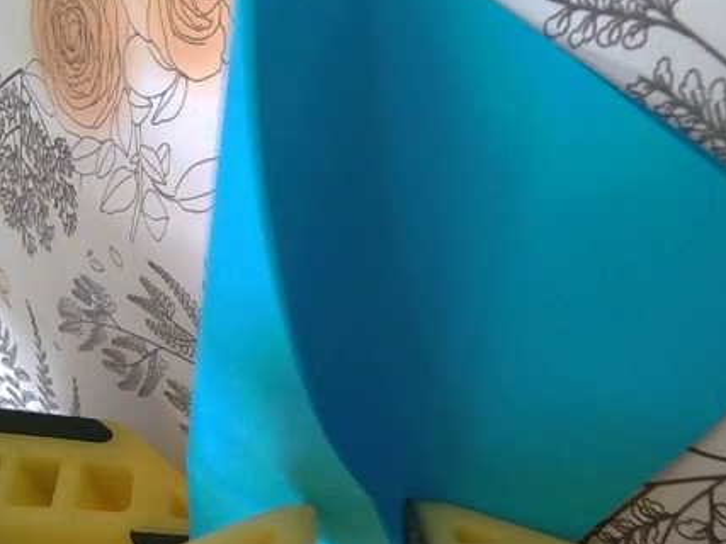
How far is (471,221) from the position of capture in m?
0.075

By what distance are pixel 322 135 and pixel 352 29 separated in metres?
0.012

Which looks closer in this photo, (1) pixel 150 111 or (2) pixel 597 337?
(2) pixel 597 337

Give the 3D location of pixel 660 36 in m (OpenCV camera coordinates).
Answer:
(0.028, -0.022, 0.063)

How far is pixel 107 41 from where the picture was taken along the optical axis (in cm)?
12.7

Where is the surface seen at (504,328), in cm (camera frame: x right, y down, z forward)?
(1.6, 0.6, 7.5)

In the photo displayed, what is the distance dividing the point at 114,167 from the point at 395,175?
8.0 centimetres

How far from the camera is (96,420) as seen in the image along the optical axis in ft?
0.440

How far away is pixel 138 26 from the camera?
118mm

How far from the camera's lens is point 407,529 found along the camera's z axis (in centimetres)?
8.6

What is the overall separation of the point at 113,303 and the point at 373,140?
94mm

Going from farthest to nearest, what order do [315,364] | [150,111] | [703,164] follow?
1. [150,111]
2. [315,364]
3. [703,164]

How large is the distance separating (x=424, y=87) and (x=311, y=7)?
0.59 inches

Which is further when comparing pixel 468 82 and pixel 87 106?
pixel 87 106

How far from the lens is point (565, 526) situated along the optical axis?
7.9cm

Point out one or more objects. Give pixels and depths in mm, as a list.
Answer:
- teal paper (487, 264): 75 mm

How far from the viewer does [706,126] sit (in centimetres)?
6.2

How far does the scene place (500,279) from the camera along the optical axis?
74mm
